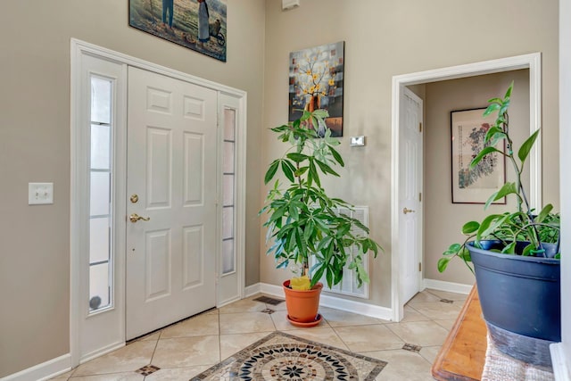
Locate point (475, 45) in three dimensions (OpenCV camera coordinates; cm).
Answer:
(144, -110, 279)

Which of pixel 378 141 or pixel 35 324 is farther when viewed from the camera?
pixel 378 141

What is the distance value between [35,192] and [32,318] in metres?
0.74

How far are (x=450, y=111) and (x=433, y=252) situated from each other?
1.58 meters

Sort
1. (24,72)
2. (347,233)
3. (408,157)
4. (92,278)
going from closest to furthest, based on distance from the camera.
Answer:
1. (24,72)
2. (92,278)
3. (347,233)
4. (408,157)

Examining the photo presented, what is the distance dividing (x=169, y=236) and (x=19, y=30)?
166cm

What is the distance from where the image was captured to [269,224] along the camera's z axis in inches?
119

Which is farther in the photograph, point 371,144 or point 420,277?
point 420,277

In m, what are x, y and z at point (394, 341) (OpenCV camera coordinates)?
(0.81, 1.12, 2.74)

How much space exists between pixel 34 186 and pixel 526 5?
11.3ft

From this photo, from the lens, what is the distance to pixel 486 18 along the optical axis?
274 cm

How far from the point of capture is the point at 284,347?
2.62 meters

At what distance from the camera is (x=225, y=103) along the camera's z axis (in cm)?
346

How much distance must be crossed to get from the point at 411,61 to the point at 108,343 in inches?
125

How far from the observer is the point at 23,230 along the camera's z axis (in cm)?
212

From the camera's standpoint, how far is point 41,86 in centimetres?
217

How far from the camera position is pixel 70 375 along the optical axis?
2.25m

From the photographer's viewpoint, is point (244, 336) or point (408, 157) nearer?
point (244, 336)

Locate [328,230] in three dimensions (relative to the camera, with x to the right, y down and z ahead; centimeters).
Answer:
(33, 31, 280)

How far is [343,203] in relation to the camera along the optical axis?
3.23 meters

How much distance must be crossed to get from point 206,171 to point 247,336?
1.43 m

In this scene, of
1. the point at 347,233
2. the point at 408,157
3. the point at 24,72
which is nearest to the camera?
the point at 24,72

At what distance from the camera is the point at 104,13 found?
2.50 m
